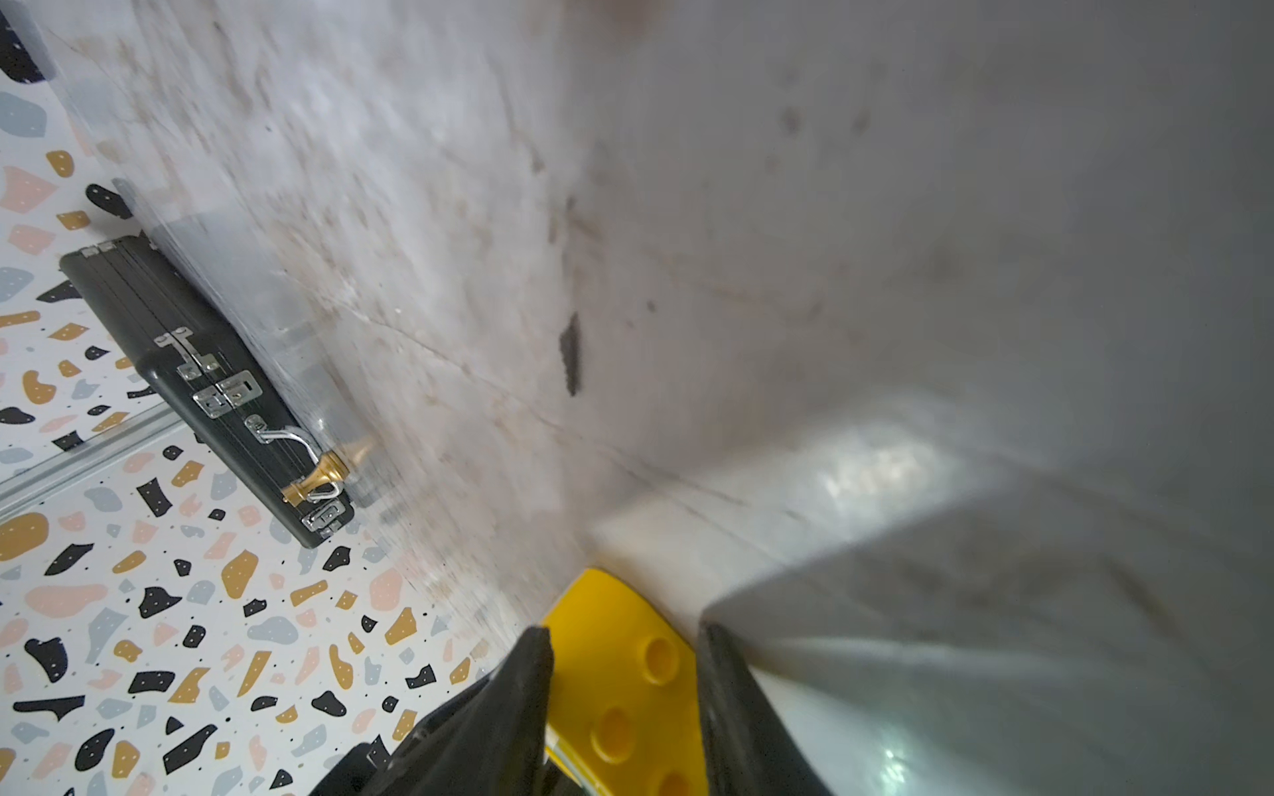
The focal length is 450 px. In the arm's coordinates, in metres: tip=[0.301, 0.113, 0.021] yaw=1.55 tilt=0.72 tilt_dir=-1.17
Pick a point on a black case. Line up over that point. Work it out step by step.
Black case: at (183, 346)
Spot straight below the gripper: (665, 600)
Offset right in the image ≈ -0.428 m
Offset up in the image ≈ -0.111 m, after correcting for the viewing angle (in raw pixels, the point is above the landing spot)
Image right, in the arm's axes = (cos(yaw), sin(yaw)) = (cos(1.55), sin(1.55)) = (0.021, 1.000)
Image up, in the arm's axes = (-sin(yaw), cos(yaw)) = (-1.000, 0.021)
Move = offset right * image right + offset up * image up = -0.428 * (0.021, 1.000) + (-0.111) * (-1.000, 0.021) = (0.102, -0.430) m
Target = tip + move = (0.301, 0.113) + (0.102, -0.430) = (0.403, -0.317) m
Length of the move = sqrt(0.102^2 + (-0.430)^2) = 0.442 m
Lined up before the move (within 0.02 m)? 0.442 >= 0.02, so no
